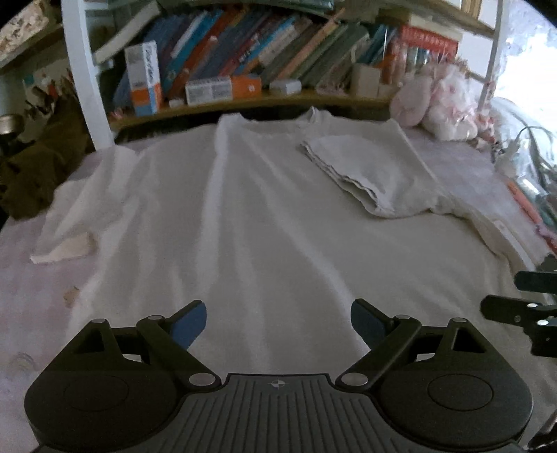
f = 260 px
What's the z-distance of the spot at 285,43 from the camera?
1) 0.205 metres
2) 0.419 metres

2) 0.419 metres

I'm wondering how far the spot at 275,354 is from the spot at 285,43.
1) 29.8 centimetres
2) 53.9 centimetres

2) 53.9 centimetres

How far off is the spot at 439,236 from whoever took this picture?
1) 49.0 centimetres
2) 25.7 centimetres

2) 25.7 centimetres

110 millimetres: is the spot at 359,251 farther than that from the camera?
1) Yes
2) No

1) Yes

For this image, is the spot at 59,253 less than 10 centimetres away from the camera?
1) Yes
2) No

2) No

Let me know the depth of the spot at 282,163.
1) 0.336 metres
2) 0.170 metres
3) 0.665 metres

1) 0.336 metres

